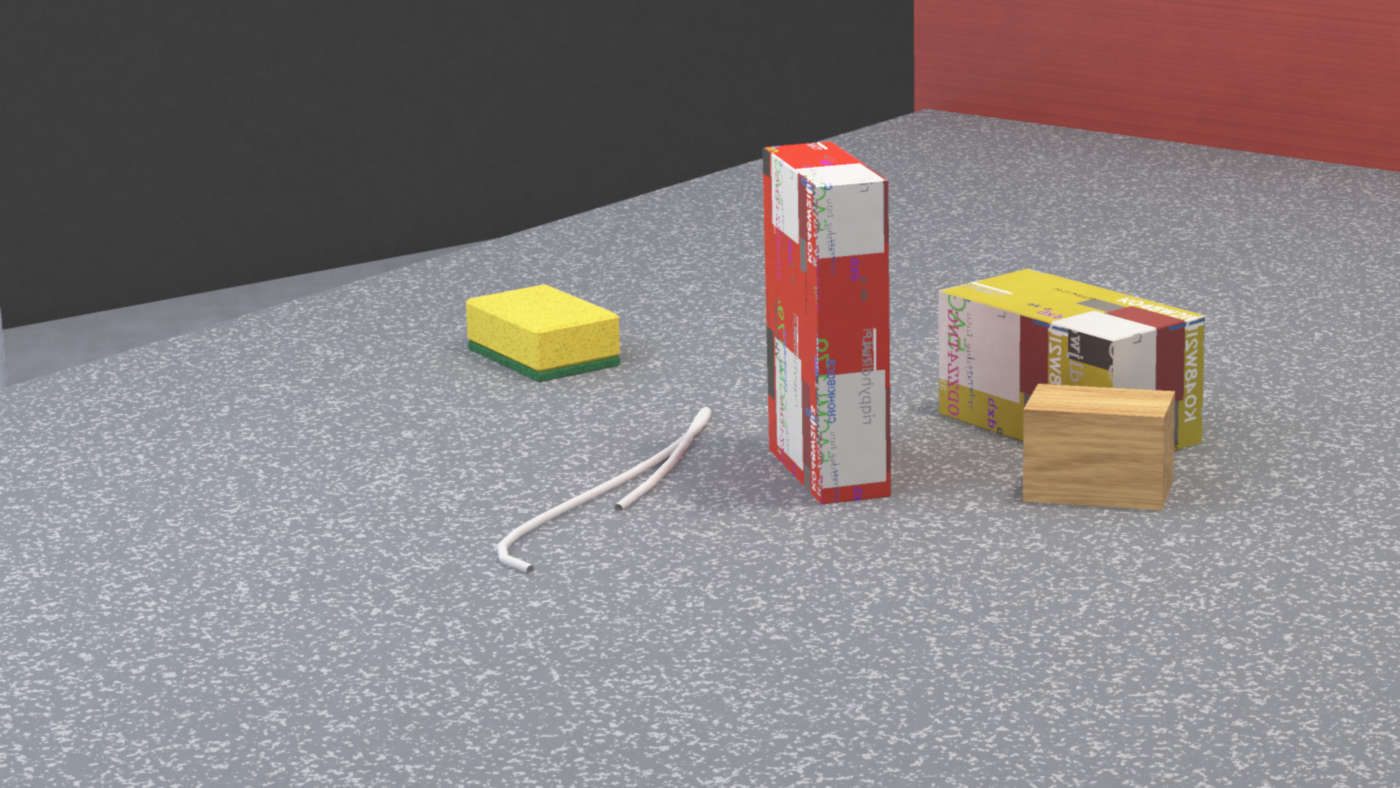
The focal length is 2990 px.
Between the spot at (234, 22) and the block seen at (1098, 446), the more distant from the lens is the spot at (234, 22).
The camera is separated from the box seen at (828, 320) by 1.52 m.
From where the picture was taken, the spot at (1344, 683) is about 1.30 m away.
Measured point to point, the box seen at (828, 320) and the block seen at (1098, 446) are 0.15 m apart.
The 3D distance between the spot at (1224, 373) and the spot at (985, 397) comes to 0.18 m.
